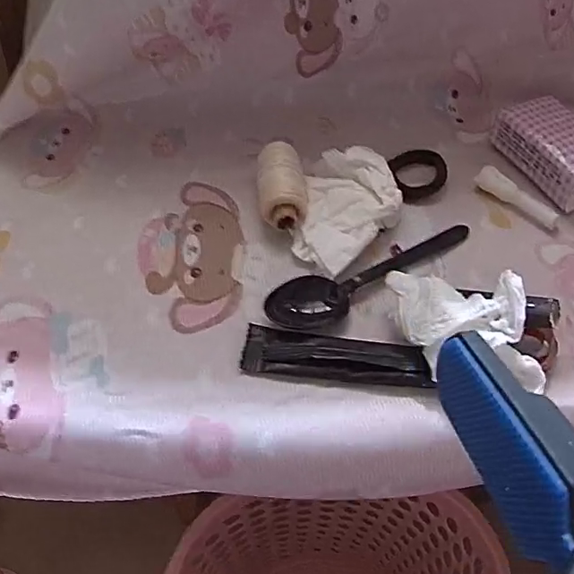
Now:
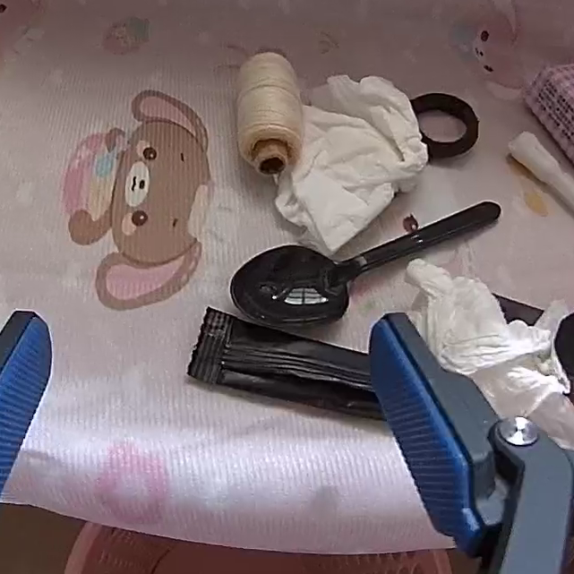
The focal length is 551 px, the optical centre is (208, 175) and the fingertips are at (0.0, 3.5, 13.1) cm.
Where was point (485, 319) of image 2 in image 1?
[438, 303]
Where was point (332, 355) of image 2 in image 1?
[340, 344]
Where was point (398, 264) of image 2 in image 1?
[384, 278]
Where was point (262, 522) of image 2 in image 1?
[303, 463]
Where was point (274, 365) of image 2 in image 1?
[298, 355]
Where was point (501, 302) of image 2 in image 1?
[465, 293]
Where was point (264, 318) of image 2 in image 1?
[288, 325]
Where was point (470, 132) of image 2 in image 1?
[440, 175]
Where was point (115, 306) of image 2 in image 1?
[186, 331]
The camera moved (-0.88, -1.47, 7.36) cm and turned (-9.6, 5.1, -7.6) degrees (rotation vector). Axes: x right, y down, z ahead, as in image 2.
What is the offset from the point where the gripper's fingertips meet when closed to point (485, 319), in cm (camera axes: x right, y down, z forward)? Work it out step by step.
Same point in image 1: (438, 303)
Lens distortion: significant, but it mostly cancels in the depth
Corrected for the turn = (438, 303) rotated by (9.6, -5.1, 7.6) degrees = (365, 231)
Shift in x = 365 - 485 = -120 px
Pixels from centre = 365 - 208 = 157 px
Depth = (focal length * move right - pixels from centre * move ahead) / shift = (551 * (-0.88) - 157 * 7.36) / (-120) = (-484.88 - 1155.52) / (-120) = -1640.4 / (-120) = 13.7 cm
Right of the camera: about 7.8 cm
Down from the camera: about 4.0 cm
From the fingertips = (right, down, depth) - fingertips = (7.8, 4.0, 13.7) - (0.0, 3.5, 13.1) = (7.8, 0.5, 0.6) cm
Between the fingers? no
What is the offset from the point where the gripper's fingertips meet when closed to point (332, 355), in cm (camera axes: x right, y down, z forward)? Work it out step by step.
Same point in image 1: (340, 344)
Lens distortion: significant, but it mostly cancels in the depth
Corrected for the turn = (340, 344) rotated by (9.6, -5.1, 7.6) degrees = (269, 257)
Shift in y = 257 - 355 = -98 px
Pixels from centre = 257 - 175 = 82 px
Depth = (focal length * move down - pixels from centre * move ahead) / shift = (551 * (-1.47) - 82 * 7.36) / (-98) = (-809.97 - 603.52) / (-98) = -1413.49 / (-98) = 14.4 cm
Right of the camera: about 3.4 cm
Down from the camera: about 5.0 cm
From the fingertips = (right, down, depth) - fingertips = (3.4, 5.0, 14.4) - (0.0, 3.5, 13.1) = (3.4, 1.5, 1.3) cm
Between the fingers? maybe
